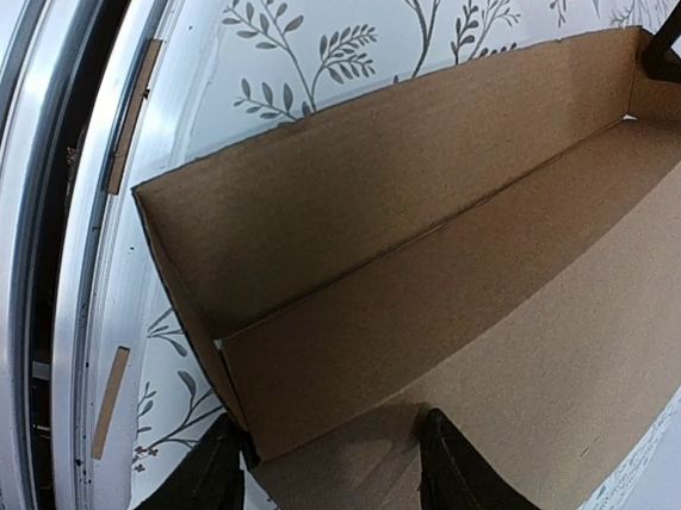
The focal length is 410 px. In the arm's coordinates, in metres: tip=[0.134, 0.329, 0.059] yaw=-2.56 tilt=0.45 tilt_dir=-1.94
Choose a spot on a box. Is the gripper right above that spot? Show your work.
Box: pixel (470, 241)
Spot straight below the gripper: (329, 431)
Gap right in the picture ~ 0.060 m
Gap up in the picture ~ 0.038 m
Picture right, in the arm's axes = (cos(yaw), sin(yaw)) = (cos(-2.56), sin(-2.56)) = (-0.836, -0.549)
Picture up, in the arm's axes = (-sin(yaw), cos(yaw)) = (0.549, -0.836)
Move = gap right * picture right + gap up * picture up = 0.060 * (-0.836, -0.549) + 0.038 * (0.549, -0.836) = (-0.029, -0.065) m
Goal = tip + move = (0.134, 0.329) + (-0.029, -0.065) = (0.105, 0.264) m
Length of the move = sqrt((-0.029)**2 + (-0.065)**2) = 0.071 m
Lined up (within 0.02 m)? 0.071 >= 0.02, so no
